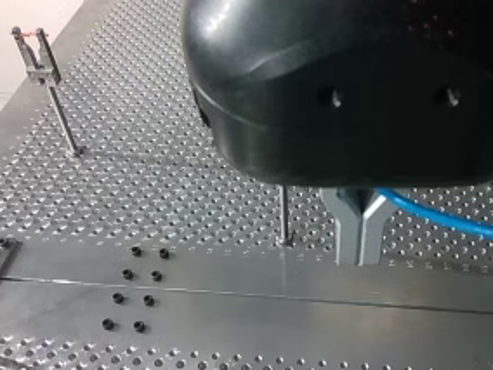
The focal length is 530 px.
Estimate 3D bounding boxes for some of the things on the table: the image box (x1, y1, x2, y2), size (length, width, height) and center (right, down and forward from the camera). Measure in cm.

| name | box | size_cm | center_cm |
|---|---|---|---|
| metal rod | [278, 186, 292, 245] | [1.7, 1.3, 6.6] | [4.2, 3.6, 56.8] |

